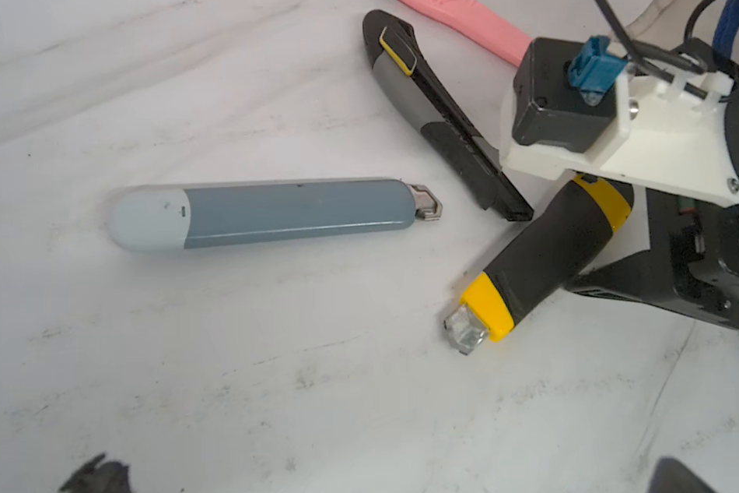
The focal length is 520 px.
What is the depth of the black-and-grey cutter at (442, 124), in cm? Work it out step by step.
Real size: about 14.7 cm
Edge pixels: (367, 14), (506, 218)
Apparent size = sqrt((506 - 367)^2 + (218 - 14)^2) = 247 px
Distance = focal length * real size / apparent size = 520 * 14.7 / 247 = 30.9 cm
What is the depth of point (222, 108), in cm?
29.1
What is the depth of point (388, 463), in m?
0.225
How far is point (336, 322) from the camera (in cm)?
25.0
